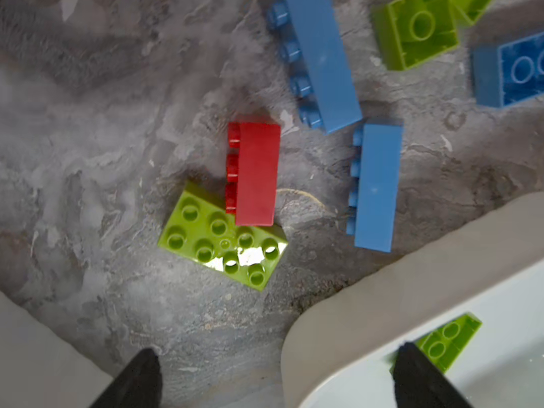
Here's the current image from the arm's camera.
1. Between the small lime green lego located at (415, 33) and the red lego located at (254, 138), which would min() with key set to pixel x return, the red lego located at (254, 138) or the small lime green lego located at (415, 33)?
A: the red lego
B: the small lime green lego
A
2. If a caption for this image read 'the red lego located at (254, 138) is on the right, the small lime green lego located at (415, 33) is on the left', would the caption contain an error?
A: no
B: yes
B
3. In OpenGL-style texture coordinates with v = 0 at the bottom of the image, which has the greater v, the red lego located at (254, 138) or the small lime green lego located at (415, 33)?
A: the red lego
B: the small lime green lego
B
